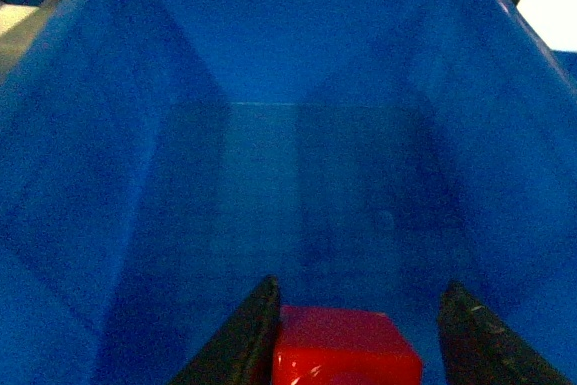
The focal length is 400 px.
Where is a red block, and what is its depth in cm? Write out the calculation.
Position in the image: (339, 372)
Endpoints: (271, 371), (421, 376)
Apparent size = √((421 − 271)² + (376 − 371)²) = 150 px
True size ≈ 3.0 cm
Depth = focal length × true size ÷ apparent size = 400 × 3.0 ÷ 150 = 8.0 cm
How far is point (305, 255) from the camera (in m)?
0.351
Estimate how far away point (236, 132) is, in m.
0.432
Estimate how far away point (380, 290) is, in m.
0.334
